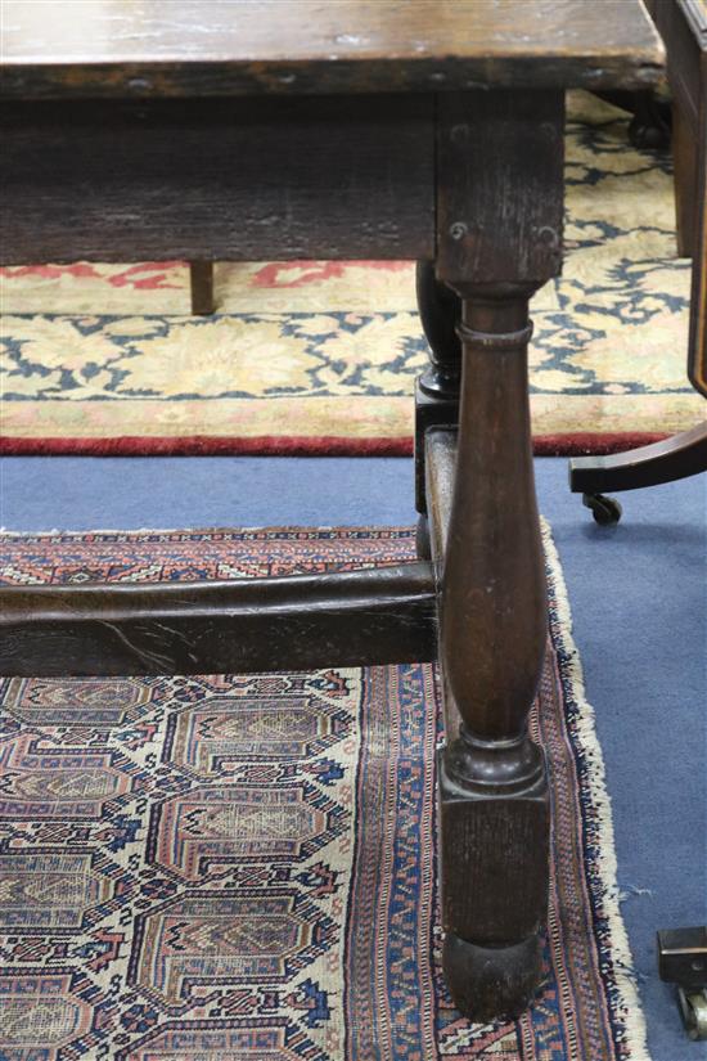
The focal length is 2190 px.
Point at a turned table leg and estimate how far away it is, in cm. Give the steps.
Pixel: (491, 547)
Edges: (491, 1016), (498, 90)
Span in the image = sqrt((498 - 491)**2 + (1016 - 90)**2) = 926 px
Real span ~ 70.0 cm
Distance = focal length * real span / span in the image = 2190 * 70.0 / 926 = 165.6 cm
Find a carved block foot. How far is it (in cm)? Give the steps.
Pixel: (491, 976)
Edges: (445, 975), (539, 978)
Span in the image = sqrt((539 - 445)**2 + (978 - 975)**2) = 94 px
Real span ~ 7.5 cm
Distance = focal length * real span / span in the image = 2190 * 7.5 / 94 = 174.7 cm
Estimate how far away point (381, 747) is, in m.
2.099
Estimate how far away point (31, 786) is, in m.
2.054
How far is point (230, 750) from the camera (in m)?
2.100
